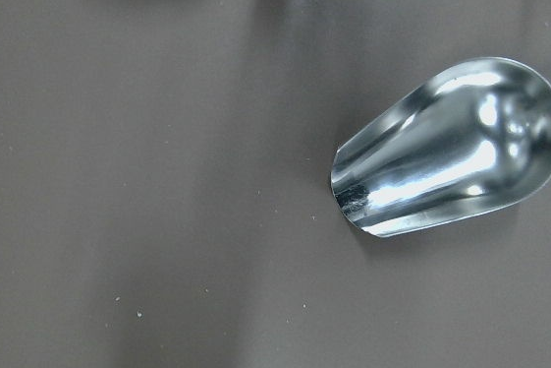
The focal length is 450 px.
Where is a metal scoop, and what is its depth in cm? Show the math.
Position in the image: (471, 144)
Endpoints: (435, 76), (471, 216)
Span in the image = sqrt((471 - 435)^2 + (216 - 76)^2) = 145 px
Actual span ≈ 9.6 cm
Depth = focal length * actual span / span in the image = 450 * 9.6 / 145 = 29.8 cm
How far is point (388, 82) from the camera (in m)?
0.331
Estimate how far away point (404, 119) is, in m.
0.309
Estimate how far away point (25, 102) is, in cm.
34.0
